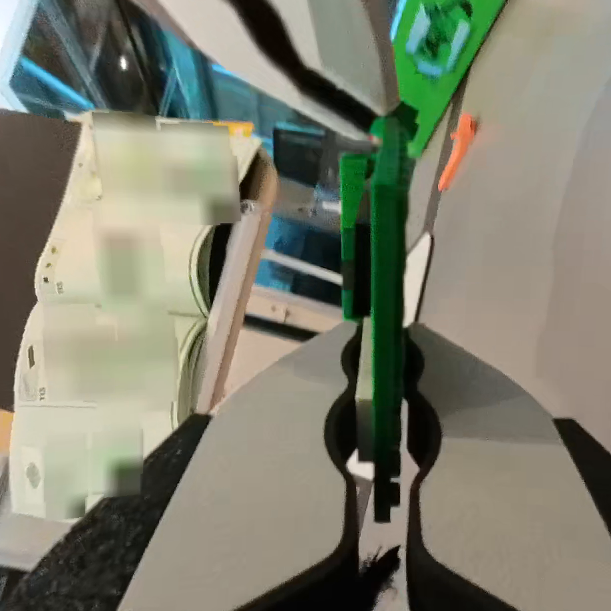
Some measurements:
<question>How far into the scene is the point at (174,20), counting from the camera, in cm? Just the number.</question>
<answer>16.5</answer>
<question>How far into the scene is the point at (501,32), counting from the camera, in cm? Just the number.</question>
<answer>43.8</answer>
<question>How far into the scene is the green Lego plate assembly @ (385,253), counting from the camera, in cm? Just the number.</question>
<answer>7.8</answer>
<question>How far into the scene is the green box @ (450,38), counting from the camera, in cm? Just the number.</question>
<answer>49.9</answer>
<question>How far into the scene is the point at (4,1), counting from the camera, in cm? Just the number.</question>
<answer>293.6</answer>
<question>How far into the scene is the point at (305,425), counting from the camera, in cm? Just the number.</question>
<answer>9.2</answer>
